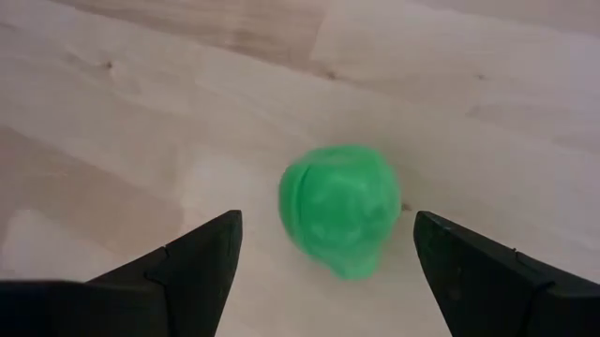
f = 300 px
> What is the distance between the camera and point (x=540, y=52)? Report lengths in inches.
approx. 5.2 inches
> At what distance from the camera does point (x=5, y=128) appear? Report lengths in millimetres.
approx. 216 millimetres
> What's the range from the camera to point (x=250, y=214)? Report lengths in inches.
approx. 6.5 inches
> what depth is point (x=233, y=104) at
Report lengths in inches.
approx. 6.6 inches
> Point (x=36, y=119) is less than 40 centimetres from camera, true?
yes
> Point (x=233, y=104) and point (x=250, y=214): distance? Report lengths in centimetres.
approx. 6.2 centimetres
